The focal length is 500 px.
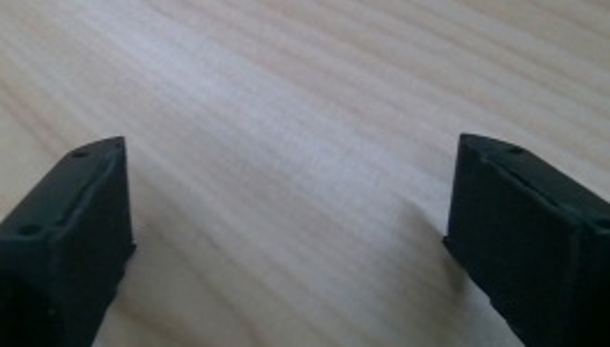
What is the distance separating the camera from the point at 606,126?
0.458 feet

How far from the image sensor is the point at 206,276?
109 mm

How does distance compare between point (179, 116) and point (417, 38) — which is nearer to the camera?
point (179, 116)

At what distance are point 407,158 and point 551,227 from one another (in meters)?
0.056

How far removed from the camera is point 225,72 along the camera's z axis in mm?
129

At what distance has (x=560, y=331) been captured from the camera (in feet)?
0.242

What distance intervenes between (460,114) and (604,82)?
0.044m

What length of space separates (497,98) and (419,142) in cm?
2.7

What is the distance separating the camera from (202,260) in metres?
0.110

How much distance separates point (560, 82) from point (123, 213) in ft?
0.396

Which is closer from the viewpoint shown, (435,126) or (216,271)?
(216,271)

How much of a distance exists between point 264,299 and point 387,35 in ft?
0.261

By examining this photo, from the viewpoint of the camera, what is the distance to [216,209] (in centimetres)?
11.5

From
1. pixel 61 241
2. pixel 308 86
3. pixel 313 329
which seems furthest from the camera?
pixel 308 86

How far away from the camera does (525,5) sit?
0.153 m

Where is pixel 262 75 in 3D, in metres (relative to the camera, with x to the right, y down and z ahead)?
(-0.011, -0.026, 0.131)

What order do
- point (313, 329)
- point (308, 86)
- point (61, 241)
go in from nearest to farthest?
point (61, 241), point (313, 329), point (308, 86)

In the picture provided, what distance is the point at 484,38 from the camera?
146 mm

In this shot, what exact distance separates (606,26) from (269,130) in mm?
106

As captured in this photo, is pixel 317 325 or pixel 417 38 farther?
pixel 417 38

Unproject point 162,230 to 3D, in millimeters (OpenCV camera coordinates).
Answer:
(-32, 13, 111)

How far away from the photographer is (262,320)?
4.23 inches

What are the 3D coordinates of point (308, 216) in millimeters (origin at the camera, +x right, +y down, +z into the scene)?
(0, 10, 118)
